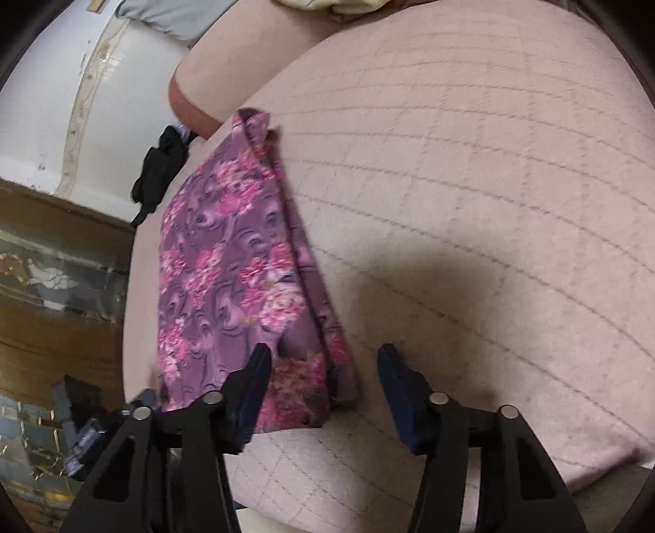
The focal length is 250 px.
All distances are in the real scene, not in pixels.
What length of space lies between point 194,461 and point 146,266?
23.38 inches

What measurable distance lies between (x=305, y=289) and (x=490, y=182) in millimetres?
116

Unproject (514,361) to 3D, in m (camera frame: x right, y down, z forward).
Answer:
(0.078, 0.033, 0.076)

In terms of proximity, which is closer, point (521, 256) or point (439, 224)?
point (521, 256)

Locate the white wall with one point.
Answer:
(49,90)

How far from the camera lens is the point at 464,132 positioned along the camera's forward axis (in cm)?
11.2

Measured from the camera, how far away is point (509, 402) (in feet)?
0.24

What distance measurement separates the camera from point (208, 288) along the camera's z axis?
0.18 metres

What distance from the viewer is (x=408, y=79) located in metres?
0.15

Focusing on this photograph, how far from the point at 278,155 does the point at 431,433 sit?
0.828 ft

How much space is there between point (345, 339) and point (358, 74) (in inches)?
10.00

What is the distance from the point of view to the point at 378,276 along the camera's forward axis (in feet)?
0.41

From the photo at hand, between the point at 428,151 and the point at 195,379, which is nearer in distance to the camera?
the point at 428,151

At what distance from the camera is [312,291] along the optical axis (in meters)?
0.14

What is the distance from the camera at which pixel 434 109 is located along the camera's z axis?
0.13m

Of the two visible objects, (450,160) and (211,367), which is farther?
(211,367)

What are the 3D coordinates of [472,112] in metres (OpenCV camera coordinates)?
(0.095, -0.107, 0.110)

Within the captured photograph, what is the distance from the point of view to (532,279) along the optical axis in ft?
0.26
